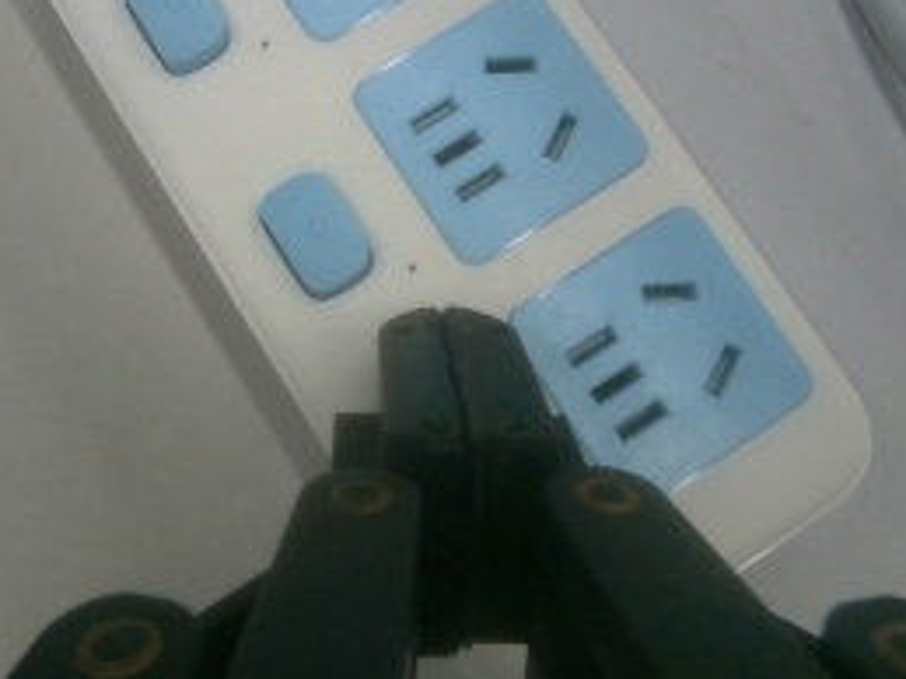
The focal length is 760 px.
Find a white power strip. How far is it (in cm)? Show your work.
Location: (414, 152)
Opposite edges: (246, 324), (617, 61)
Size in pixels = sqrt((617 - 246)^2 + (324 - 61)^2) = 455 px
Physical size: about 7.0 cm
Distance from the camera = focal length * physical size / size in pixels = 760 * 7.0 / 455 = 11.7 cm
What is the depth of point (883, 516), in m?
0.136
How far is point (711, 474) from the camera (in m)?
0.108
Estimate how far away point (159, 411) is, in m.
0.139
